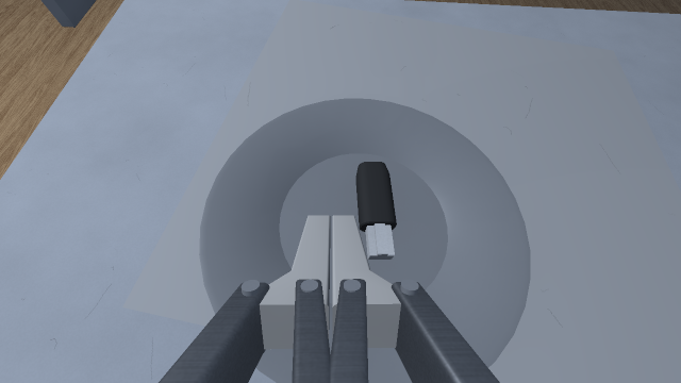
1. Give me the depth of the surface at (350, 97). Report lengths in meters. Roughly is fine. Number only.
0.20
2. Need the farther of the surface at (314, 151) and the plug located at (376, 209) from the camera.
surface at (314, 151)
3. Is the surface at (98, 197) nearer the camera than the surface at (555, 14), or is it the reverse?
surface at (98, 197)
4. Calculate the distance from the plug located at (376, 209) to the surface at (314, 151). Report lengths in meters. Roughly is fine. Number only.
0.05
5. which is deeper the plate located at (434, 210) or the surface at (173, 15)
surface at (173, 15)
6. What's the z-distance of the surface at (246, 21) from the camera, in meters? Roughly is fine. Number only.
0.24
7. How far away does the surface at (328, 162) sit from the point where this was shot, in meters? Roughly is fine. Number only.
0.16
